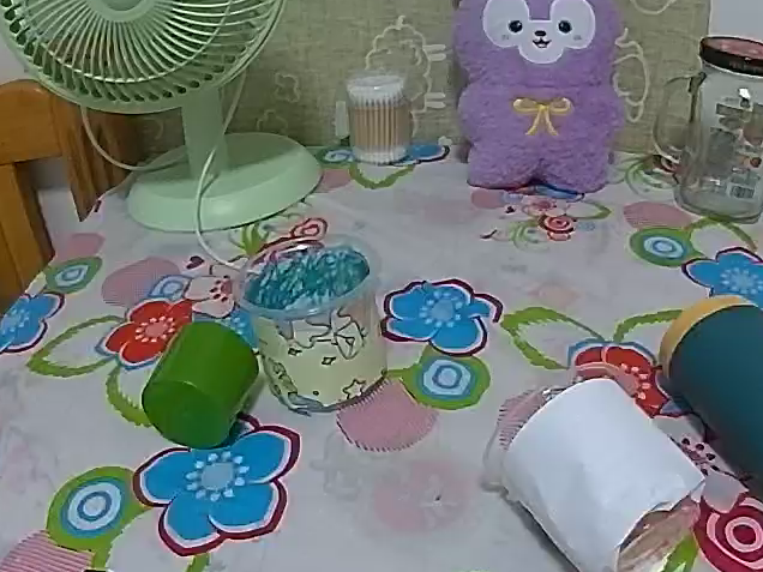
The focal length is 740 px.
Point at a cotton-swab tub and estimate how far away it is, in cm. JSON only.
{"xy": [376, 116], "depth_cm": 63.0}
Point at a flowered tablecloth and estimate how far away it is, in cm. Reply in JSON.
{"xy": [433, 516], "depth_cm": 33.8}
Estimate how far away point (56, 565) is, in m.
0.31
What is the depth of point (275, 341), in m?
0.36
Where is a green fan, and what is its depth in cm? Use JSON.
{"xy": [157, 24], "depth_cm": 42.5}
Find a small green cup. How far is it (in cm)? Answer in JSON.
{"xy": [199, 386], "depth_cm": 34.8}
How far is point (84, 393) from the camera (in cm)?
41.1
